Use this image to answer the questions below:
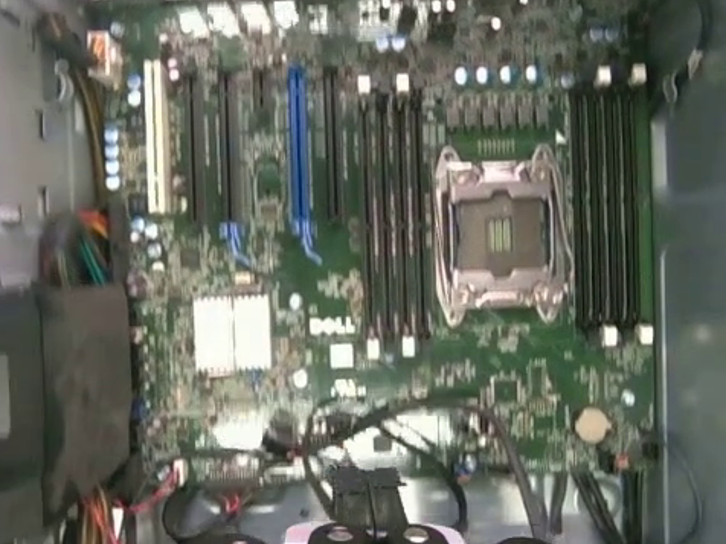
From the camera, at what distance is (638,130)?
1.179ft

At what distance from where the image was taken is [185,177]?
1.143 ft

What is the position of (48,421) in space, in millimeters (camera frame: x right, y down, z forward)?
(-129, 61, 239)

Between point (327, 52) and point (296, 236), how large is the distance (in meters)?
0.11

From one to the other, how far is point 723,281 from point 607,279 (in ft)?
0.22

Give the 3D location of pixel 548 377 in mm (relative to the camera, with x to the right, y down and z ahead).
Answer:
(110, 63, 363)

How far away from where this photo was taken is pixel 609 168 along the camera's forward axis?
1.177ft

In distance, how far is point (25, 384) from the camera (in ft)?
0.75

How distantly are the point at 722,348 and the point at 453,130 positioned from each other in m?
0.18

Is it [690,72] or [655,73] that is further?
[655,73]

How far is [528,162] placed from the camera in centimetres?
35.6

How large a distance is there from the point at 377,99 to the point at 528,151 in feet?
0.31

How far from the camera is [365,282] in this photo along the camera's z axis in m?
0.36

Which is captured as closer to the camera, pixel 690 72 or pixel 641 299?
pixel 690 72

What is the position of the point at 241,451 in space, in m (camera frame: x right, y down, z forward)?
(-0.073, 0.107, 0.356)

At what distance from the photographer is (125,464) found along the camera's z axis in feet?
1.07

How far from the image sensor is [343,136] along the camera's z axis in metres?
0.35

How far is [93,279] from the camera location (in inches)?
12.66

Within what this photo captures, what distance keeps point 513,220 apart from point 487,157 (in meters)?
0.04

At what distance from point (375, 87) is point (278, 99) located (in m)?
0.06
